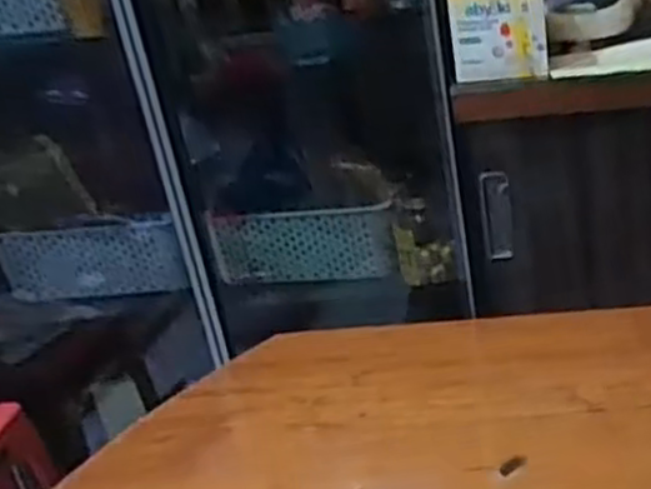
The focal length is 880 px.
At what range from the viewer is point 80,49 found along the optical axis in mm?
2083

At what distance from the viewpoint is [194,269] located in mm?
1615

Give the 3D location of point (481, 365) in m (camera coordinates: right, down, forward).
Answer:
(0.130, 0.100, 0.726)

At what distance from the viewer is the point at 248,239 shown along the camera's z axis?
1.699 meters

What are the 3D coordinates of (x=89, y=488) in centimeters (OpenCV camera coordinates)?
(-15.6, 17.1, 66.2)

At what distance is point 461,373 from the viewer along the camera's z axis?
0.727 meters

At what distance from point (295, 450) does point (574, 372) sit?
226 millimetres

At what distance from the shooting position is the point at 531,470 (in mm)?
567

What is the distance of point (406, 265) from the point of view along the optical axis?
5.192 ft

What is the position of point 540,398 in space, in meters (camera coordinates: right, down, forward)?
(0.166, 0.119, 0.666)

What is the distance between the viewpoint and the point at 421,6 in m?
1.411

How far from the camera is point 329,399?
0.731 meters

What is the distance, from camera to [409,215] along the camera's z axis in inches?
61.71
